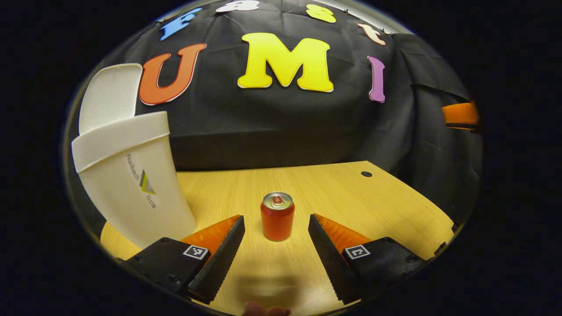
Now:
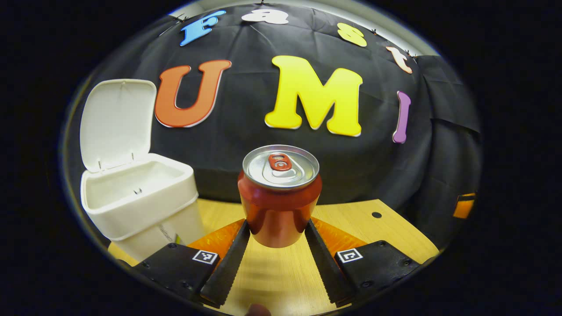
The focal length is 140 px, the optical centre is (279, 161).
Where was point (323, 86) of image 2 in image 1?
[290, 52]
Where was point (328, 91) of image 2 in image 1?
[295, 55]
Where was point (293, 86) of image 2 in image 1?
[261, 53]
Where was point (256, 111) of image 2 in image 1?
[230, 78]
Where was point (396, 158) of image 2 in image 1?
[378, 118]
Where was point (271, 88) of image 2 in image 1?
[242, 58]
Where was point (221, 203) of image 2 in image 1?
[205, 172]
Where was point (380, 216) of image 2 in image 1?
[370, 175]
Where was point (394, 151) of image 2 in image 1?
[375, 111]
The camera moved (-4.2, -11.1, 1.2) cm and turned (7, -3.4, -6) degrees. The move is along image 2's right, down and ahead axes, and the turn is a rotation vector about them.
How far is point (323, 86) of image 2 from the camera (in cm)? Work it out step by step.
Same point in image 1: (290, 52)
Lens distortion: too large to triangulate
Estimated depth ~ 40.0 cm
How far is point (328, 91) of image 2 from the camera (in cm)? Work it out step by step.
Same point in image 1: (295, 55)
Lens distortion: too large to triangulate
Estimated depth ~ 40.5 cm
